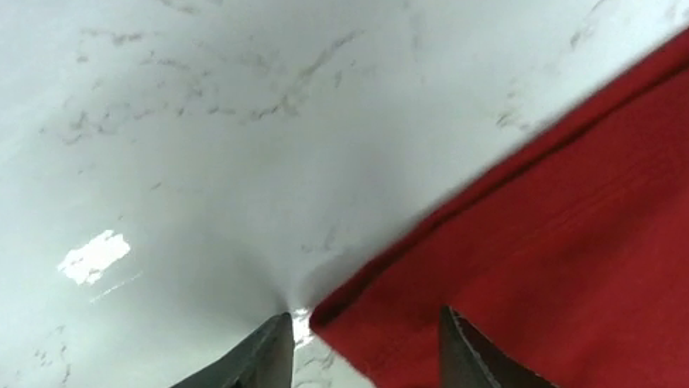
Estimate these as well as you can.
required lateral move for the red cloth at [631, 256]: Right.
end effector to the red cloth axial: 2.8 cm.
